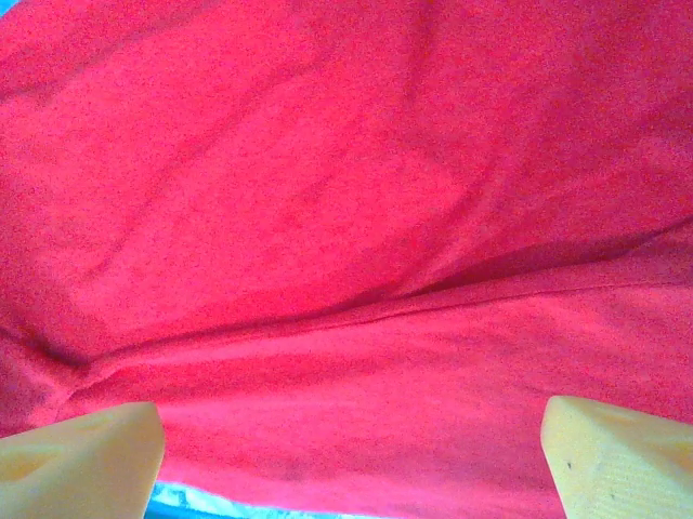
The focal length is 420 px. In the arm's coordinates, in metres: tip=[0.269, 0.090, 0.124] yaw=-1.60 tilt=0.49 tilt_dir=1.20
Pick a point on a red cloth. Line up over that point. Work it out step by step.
Red cloth: pixel (340, 231)
Going straight down, the gripper lands at: (461, 275)
Gap right in the image: about -0.059 m
Gap up in the image: about 0.015 m
Image right, in the arm's axes = (cos(yaw), sin(yaw)) = (cos(-1.60), sin(-1.60)) = (-0.029, -1.000)
Image up, in the arm's axes = (-sin(yaw), cos(yaw)) = (1.000, -0.029)
Move = gap right * image right + gap up * image up = -0.059 * (-0.029, -1.000) + 0.015 * (1.000, -0.029) = (0.017, 0.059) m
Goal = tip + move = (0.269, 0.090) + (0.017, 0.059) = (0.286, 0.149) m
Length of the move = sqrt(0.017^2 + 0.059^2) = 0.061 m
Lined up to begin with (within 0.02 m)? 0.061 >= 0.02, so no
